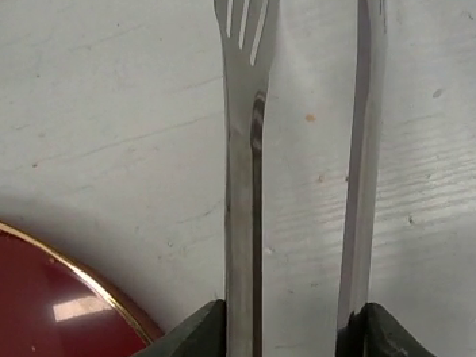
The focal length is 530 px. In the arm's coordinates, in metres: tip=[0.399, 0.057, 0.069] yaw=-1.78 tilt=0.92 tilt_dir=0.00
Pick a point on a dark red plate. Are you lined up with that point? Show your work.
Dark red plate: at (14, 321)
Spot straight below the gripper: (335, 303)
Gap right in the image ≈ -0.144 m
Gap up in the image ≈ -0.012 m
Image right, in the arm's axes = (cos(yaw), sin(yaw)) = (cos(-1.78), sin(-1.78)) = (-0.208, -0.978)
Image up, in the arm's axes = (-sin(yaw), cos(yaw)) = (0.978, -0.208)
Move = gap right * image right + gap up * image up = -0.144 * (-0.208, -0.978) + (-0.012) * (0.978, -0.208) = (0.018, 0.143) m
Goal = tip + move = (0.399, 0.057) + (0.018, 0.143) = (0.417, 0.200) m
Length of the move = sqrt(0.018^2 + 0.143^2) = 0.144 m
Lined up (within 0.02 m)? 0.144 >= 0.02, so no
